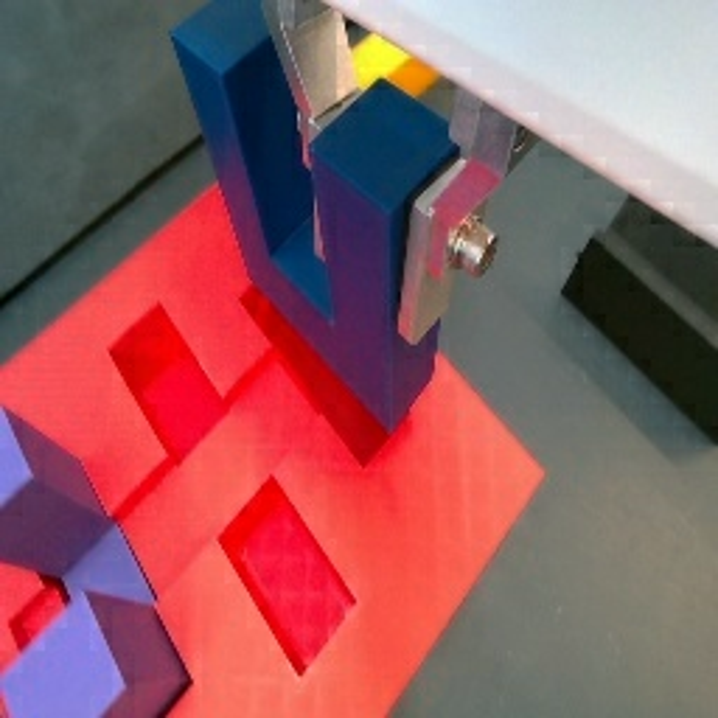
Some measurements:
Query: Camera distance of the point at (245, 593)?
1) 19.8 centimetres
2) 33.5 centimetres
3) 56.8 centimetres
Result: 1
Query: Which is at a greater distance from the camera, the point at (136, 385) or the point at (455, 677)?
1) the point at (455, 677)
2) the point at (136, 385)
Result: 2
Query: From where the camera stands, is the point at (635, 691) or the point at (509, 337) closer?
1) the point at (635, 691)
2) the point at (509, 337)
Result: 1
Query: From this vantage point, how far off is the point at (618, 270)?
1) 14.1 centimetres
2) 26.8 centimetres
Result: 2
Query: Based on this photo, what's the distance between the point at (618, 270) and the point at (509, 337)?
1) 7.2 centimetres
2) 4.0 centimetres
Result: 1
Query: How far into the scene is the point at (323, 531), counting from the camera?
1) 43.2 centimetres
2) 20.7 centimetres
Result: 2
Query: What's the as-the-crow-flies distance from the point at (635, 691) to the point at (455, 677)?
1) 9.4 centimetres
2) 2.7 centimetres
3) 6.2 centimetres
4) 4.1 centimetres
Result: 1
